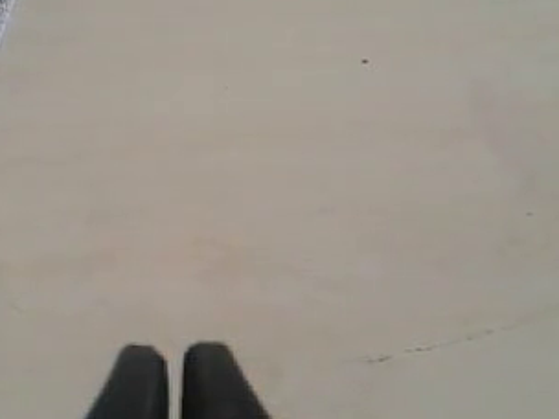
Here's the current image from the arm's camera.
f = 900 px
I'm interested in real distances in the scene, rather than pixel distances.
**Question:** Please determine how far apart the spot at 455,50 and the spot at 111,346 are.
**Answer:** 28.6 centimeters

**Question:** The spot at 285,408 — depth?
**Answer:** 33.8 centimeters

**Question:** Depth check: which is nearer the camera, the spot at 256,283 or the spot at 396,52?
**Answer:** the spot at 256,283

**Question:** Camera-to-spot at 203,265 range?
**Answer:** 40.2 centimeters

